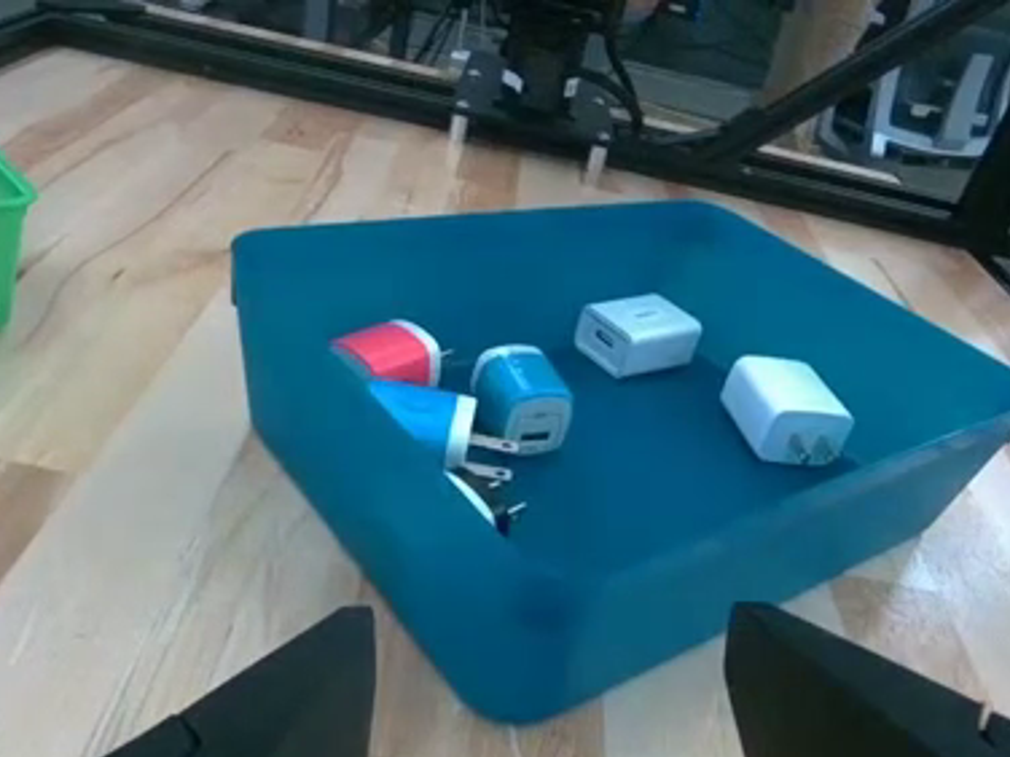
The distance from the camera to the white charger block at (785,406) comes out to 360 mm.
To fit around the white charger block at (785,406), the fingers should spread 51 mm.
